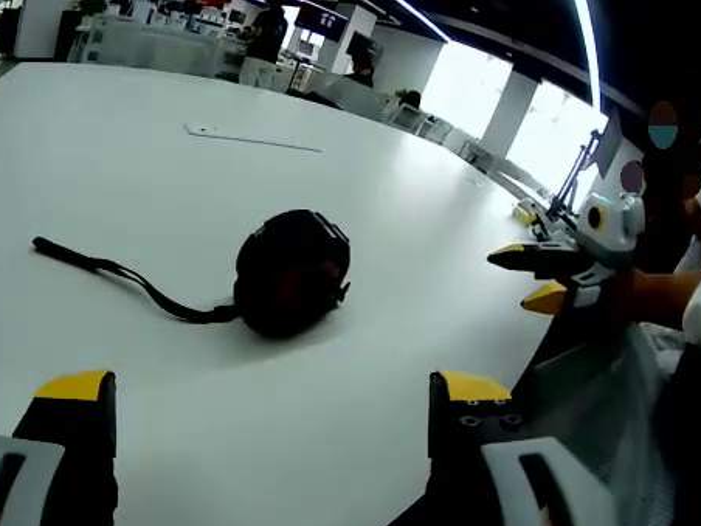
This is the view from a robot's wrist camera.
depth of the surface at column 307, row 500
15 cm.
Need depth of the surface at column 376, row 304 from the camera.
33 cm.
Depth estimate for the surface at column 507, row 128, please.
483 cm.
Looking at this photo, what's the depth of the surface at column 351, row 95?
200 cm.
